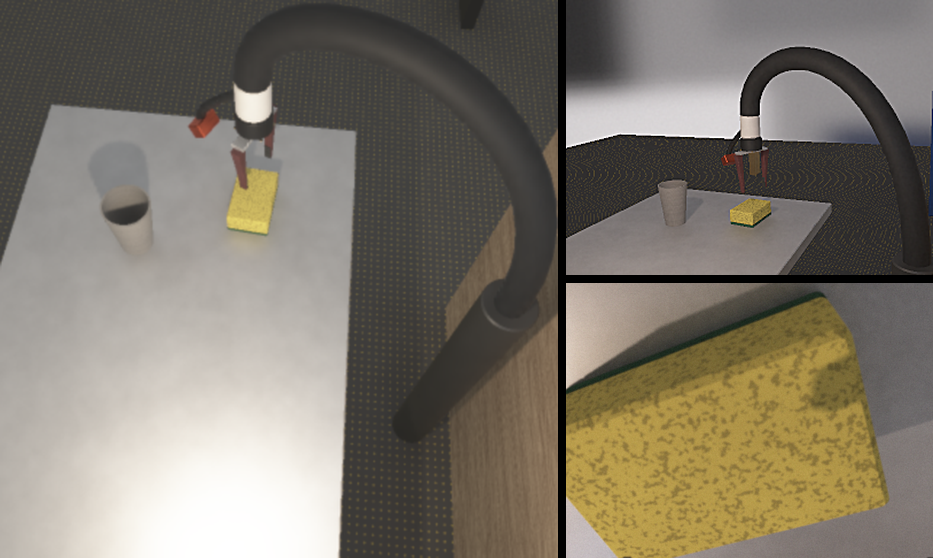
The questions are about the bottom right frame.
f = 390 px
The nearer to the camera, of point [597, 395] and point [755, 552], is point [597, 395].
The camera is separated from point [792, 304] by 127 millimeters.
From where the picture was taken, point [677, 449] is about 117 millimeters away.
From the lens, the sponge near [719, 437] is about 115 millimeters away.
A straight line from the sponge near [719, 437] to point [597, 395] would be 44 millimeters long.
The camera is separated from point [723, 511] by 131 millimeters.
